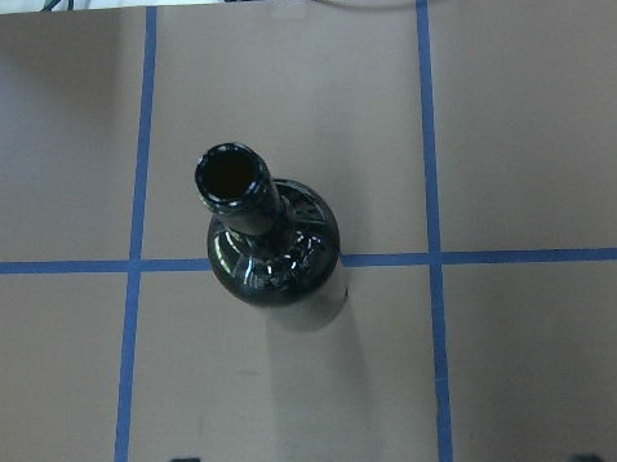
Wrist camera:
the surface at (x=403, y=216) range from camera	47.9 cm
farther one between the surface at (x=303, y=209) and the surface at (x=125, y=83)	the surface at (x=125, y=83)
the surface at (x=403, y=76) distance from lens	51.2 cm
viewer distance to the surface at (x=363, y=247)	47.5 cm
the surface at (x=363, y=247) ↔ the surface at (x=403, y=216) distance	4.1 cm
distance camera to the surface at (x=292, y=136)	50.8 cm
